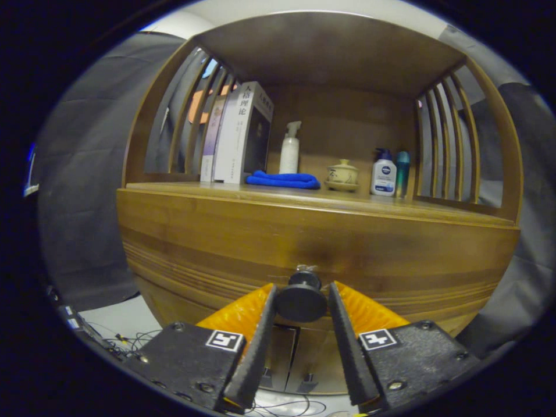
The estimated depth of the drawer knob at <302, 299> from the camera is 0.108 meters.
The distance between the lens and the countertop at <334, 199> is 0.141 meters.
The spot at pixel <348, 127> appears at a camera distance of 0.440 meters.
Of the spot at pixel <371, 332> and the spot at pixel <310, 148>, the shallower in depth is the spot at pixel <371, 332>.
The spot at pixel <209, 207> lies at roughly 0.155 meters from the camera.
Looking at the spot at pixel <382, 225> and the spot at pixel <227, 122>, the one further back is the spot at pixel <227, 122>.
